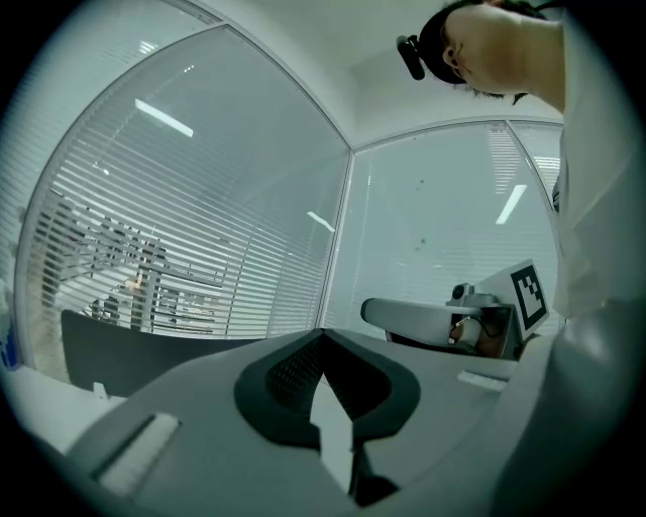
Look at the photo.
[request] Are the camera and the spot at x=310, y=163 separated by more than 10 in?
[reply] yes
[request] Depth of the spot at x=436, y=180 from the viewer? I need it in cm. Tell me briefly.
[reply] Looking through the camera, the spot at x=436, y=180 is about 62.6 cm away.
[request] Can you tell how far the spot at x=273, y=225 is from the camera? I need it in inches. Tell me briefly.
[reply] The spot at x=273, y=225 appears at a camera distance of 23.2 in.
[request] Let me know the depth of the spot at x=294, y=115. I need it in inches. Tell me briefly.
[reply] The spot at x=294, y=115 sits 24.8 in from the camera.
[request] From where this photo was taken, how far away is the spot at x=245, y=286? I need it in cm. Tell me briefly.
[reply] The spot at x=245, y=286 is at a depth of 50.7 cm.
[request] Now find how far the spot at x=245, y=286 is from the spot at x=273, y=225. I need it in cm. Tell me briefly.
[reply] distance from the spot at x=273, y=225 to the spot at x=245, y=286 is roughly 25.7 cm
